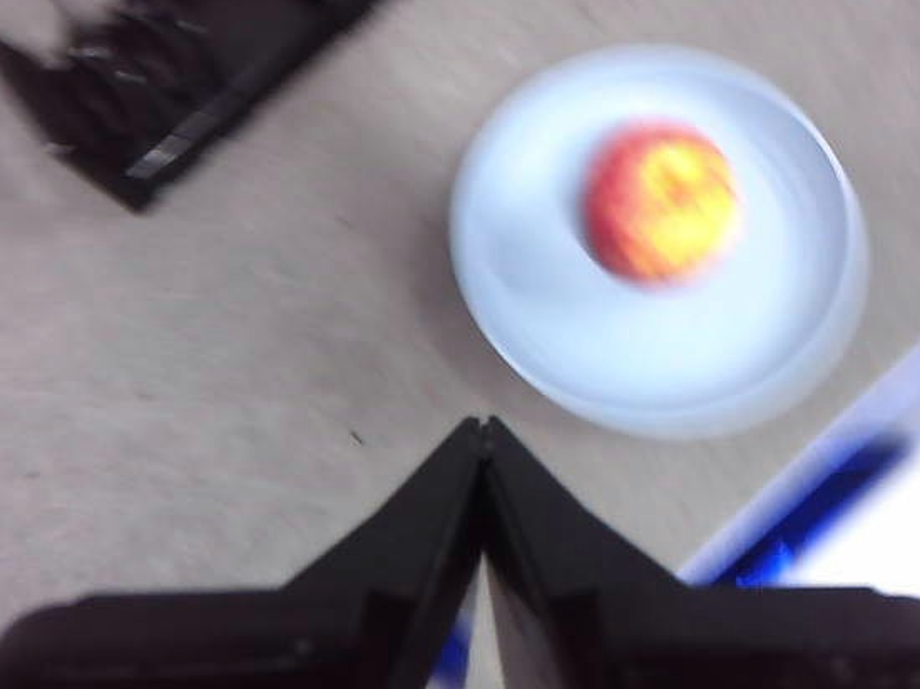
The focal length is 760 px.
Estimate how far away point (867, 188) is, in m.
0.401
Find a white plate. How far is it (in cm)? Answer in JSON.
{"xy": [711, 353], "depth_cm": 38.1}
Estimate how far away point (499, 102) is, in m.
0.448
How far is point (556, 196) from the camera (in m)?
0.419
